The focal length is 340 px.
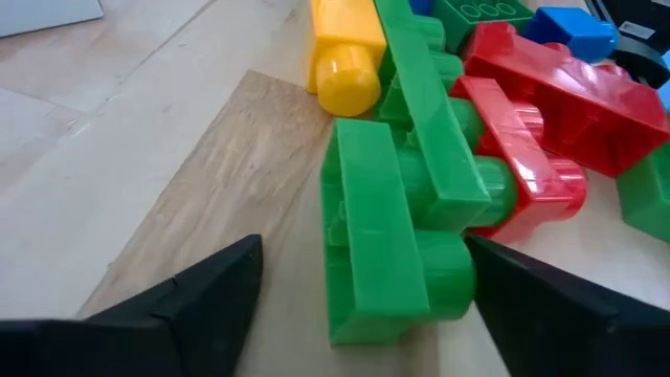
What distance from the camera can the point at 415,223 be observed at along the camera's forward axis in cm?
10.5

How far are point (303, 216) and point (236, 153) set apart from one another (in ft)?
0.122

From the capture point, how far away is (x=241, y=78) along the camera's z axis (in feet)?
0.509

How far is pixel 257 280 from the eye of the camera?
0.304 feet

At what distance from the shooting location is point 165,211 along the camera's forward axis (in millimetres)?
114

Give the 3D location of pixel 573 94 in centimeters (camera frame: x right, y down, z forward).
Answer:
(10.5, -4.3, 14.9)

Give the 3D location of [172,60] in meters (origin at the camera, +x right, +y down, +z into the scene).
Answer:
(-0.075, -0.059, 0.152)

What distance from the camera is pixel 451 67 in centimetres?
14.3

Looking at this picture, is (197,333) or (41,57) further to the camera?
(41,57)

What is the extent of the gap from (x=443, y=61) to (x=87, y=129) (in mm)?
142

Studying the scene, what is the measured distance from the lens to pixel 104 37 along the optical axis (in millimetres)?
152

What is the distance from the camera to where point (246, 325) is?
0.279 ft

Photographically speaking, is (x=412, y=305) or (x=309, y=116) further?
(x=309, y=116)

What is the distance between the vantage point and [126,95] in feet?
0.447

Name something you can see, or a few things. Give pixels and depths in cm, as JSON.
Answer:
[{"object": "green brick", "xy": [387, 241], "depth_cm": 8.5}, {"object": "red brick", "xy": [534, 169], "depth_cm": 11.5}]

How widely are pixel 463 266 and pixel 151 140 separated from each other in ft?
0.384

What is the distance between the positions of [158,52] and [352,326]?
0.146 meters

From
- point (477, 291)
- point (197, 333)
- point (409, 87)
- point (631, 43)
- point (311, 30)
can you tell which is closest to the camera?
point (197, 333)
